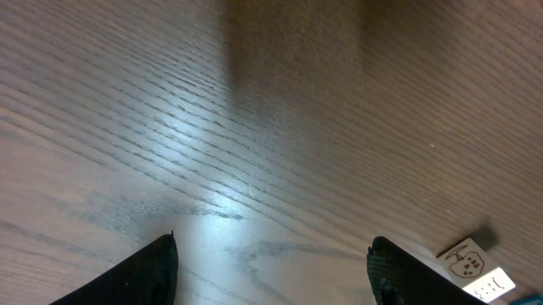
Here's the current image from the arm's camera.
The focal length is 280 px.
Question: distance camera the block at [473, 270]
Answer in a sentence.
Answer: Measured from the camera, the block at [473, 270] is 193 mm away.

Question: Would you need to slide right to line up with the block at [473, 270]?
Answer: Yes

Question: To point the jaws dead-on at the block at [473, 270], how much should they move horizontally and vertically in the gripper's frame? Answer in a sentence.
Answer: The in-plane displacement from the gripper axis to the block at [473, 270] amounts to 143 mm right and 88 mm down.

